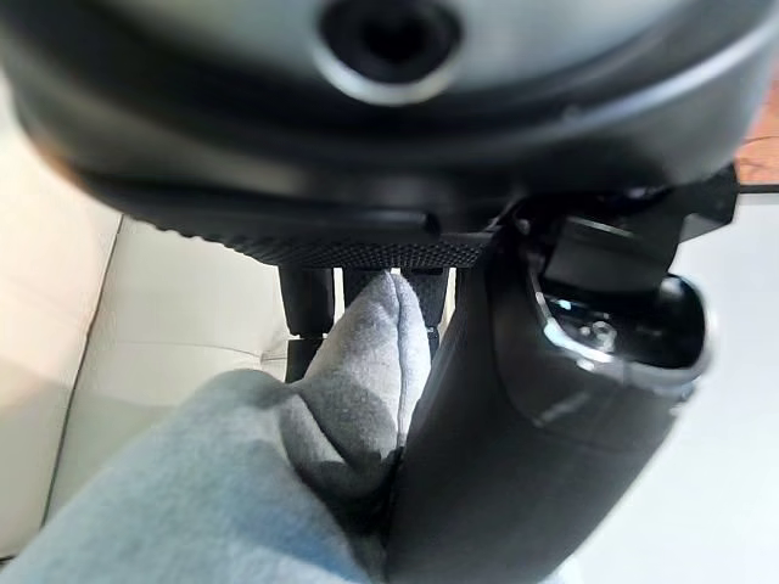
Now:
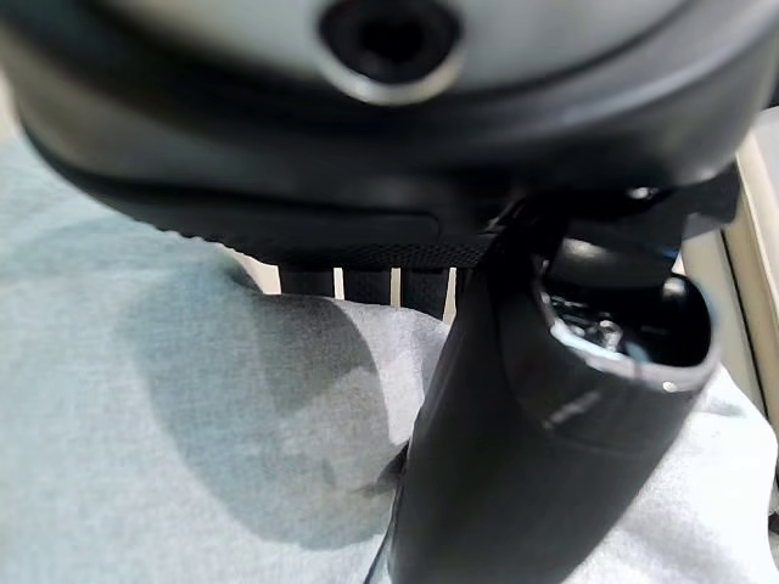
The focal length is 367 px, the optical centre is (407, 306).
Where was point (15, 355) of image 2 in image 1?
out of view
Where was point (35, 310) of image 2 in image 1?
out of view
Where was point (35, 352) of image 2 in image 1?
out of view
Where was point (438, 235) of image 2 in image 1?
on the gripper
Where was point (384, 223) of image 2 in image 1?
on the gripper
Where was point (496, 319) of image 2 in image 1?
on the gripper
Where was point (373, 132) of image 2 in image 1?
on the gripper
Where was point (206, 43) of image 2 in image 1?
on the gripper
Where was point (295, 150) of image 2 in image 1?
on the gripper
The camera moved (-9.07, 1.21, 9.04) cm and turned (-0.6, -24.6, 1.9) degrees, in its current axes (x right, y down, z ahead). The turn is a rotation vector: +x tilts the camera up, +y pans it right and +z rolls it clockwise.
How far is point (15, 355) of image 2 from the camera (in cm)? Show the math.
Same point in image 1: out of view, so can't triangulate
Estimated depth ≈ 10.6 cm
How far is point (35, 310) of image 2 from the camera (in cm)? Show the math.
Same point in image 1: out of view, so can't triangulate
Estimated depth ≈ 11.1 cm
